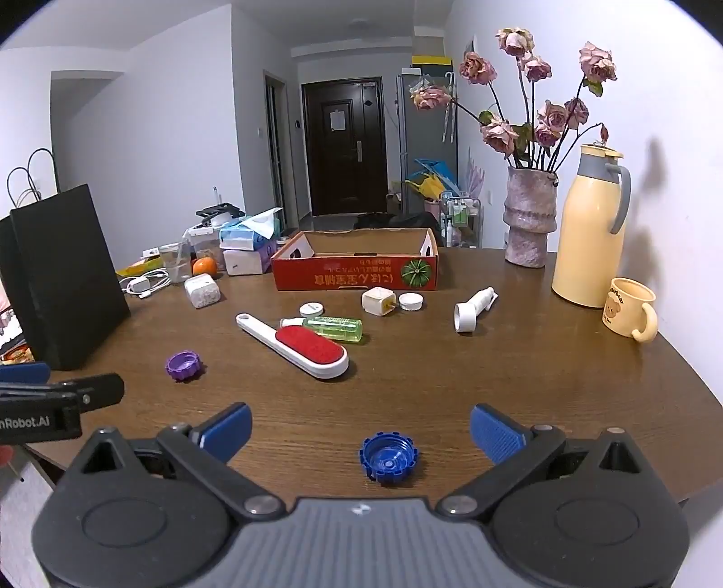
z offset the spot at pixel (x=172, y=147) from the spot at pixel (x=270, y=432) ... 2.14 m.
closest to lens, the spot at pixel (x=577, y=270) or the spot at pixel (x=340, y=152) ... The spot at pixel (x=577, y=270).
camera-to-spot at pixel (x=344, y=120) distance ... 4.20 m.
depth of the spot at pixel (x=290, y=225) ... 4.12 m.
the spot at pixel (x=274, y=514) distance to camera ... 0.05 m.
